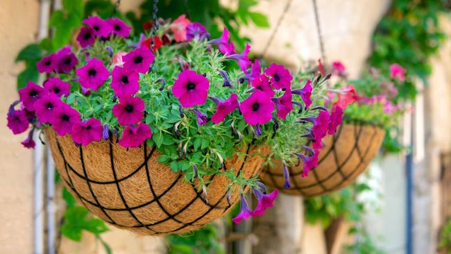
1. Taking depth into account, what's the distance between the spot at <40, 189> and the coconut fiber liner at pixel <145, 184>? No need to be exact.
Close to 2 ft.
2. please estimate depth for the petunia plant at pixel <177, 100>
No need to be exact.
4 ft or so.
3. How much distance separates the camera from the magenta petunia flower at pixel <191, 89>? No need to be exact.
It's about 4 ft away.
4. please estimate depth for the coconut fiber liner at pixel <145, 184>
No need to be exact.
About 4 ft from the camera.
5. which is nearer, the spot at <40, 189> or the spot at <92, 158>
I'd say the spot at <92, 158>.
